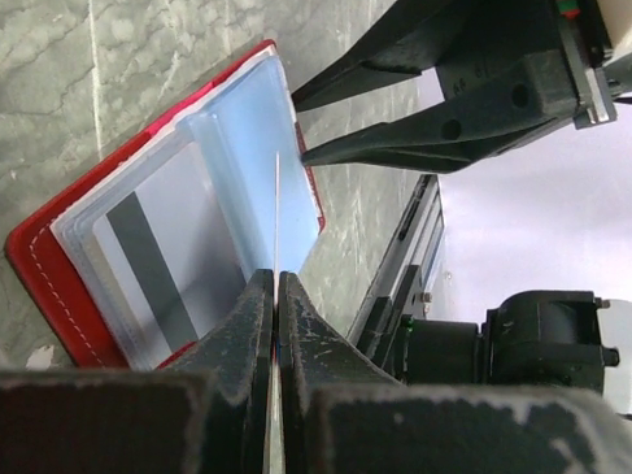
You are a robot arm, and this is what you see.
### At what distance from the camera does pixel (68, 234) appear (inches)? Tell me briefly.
Somewhere near 5 in.

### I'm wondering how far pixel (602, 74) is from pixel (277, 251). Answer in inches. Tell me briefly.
Around 5 in.

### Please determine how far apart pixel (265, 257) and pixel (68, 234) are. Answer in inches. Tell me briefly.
Roughly 4 in in a straight line.

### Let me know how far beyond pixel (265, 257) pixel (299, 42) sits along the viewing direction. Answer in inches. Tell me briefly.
It's 2 in deeper.

